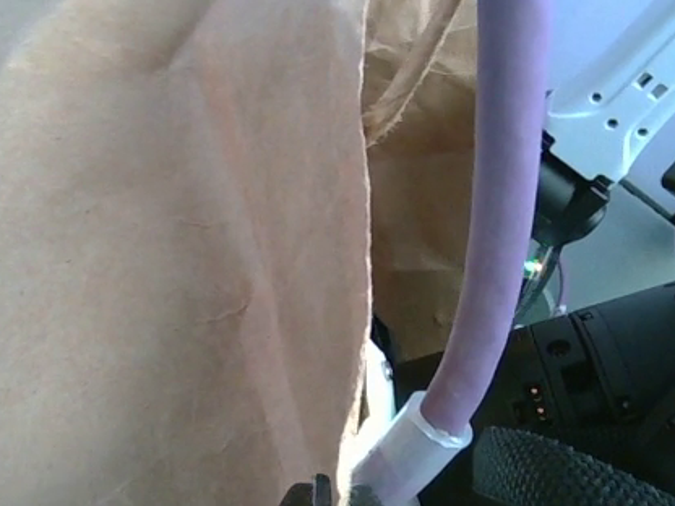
I'd like the distance from the camera to pixel x=669, y=252. Answer in a sentence.
Answer:
The depth is 72.3 centimetres.
quick q: pixel x=612, y=21 under 100 centimetres from the cam?
Answer:
yes
Quick one: depth of pixel x=584, y=198? Tell me briefly.
Answer:
Around 41.7 centimetres.
What's nearer the camera in this picture, pixel x=619, y=214 or pixel x=644, y=96? Tell me briefly.
Answer:
Going with pixel x=644, y=96.
What distance is there between pixel x=662, y=42 and pixel x=614, y=51? Tell me briefly.
Answer:
~2.9 centimetres
